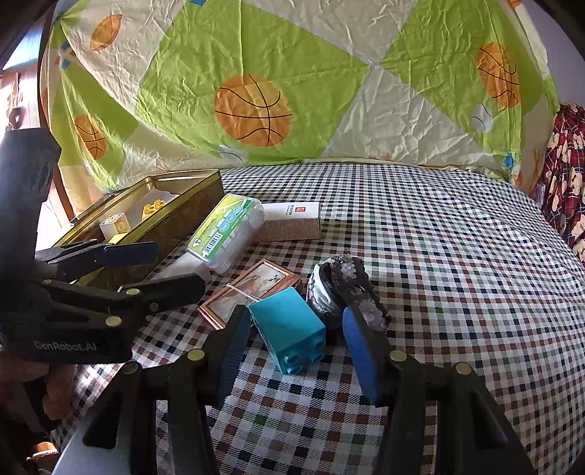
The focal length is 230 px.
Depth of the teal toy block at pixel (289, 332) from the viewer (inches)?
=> around 4.6 inches
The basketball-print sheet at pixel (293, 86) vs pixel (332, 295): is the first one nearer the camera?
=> no
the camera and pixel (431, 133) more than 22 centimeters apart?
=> yes
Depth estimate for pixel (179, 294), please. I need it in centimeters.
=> around 11.4 centimeters
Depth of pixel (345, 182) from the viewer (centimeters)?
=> around 36.7 centimeters
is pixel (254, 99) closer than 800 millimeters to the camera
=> yes
